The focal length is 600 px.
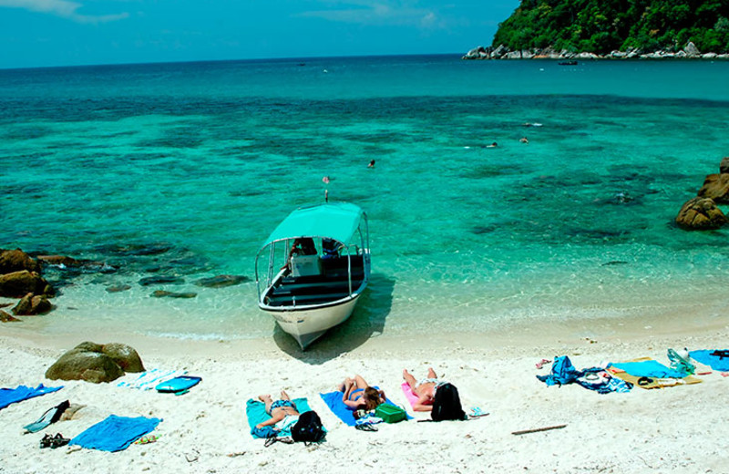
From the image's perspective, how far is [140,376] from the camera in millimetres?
12953

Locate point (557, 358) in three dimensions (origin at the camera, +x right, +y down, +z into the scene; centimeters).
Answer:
(411, 259, 1272)

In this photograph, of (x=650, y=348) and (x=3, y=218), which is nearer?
(x=650, y=348)

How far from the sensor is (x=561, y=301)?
54.7 feet

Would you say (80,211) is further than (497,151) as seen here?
No

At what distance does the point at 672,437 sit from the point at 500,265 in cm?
988

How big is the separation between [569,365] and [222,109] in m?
62.1

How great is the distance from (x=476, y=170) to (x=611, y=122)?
21.6 m

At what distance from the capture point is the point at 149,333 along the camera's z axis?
619 inches

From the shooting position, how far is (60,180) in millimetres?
34156

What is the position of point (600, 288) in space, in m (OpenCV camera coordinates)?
(6.85, 1.50, 17.36)

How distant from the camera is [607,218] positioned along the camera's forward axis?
2383cm

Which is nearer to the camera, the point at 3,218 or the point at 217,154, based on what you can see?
the point at 3,218

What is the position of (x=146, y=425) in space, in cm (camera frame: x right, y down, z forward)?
(-395, 341, 1080)

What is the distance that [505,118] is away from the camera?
54500mm

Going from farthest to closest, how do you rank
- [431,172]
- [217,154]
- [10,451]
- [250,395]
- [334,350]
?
[217,154] → [431,172] → [334,350] → [250,395] → [10,451]

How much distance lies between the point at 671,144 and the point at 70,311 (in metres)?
36.6

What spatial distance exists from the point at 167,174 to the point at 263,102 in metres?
44.0

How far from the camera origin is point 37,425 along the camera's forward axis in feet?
35.4

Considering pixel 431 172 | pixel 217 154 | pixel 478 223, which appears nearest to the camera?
pixel 478 223

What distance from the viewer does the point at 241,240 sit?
74.4ft

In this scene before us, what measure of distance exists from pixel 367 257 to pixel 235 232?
795 centimetres

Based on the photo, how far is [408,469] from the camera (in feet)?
30.0
